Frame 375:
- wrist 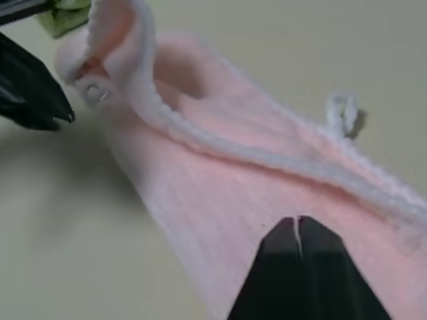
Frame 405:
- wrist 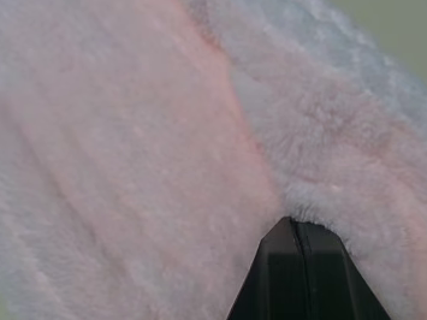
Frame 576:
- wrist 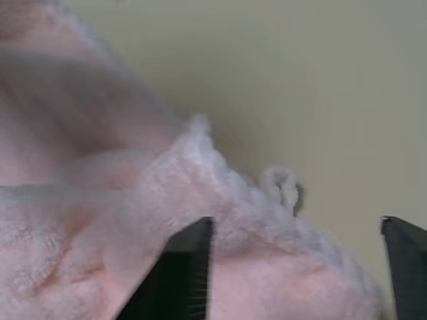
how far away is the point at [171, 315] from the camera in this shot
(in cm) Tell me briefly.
Looks like 8.6 cm.

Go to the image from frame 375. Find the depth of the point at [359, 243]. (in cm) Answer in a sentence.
It's about 22.8 cm away.

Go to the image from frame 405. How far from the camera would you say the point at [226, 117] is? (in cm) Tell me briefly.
13.8 cm or so.

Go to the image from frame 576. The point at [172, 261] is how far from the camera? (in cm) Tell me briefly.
9.8 cm, roughly.

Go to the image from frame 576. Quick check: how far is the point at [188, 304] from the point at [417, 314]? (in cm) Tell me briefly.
4.8 cm or so.

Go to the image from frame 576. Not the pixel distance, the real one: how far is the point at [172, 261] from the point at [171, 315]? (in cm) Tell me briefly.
1.5 cm

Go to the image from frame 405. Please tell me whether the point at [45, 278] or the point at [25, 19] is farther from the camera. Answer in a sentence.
The point at [25, 19] is further.

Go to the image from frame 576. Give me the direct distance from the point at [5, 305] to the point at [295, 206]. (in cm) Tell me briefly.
Estimated: 12.8 cm.

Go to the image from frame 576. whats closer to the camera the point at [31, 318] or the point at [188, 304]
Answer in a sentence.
The point at [188, 304] is nearer.

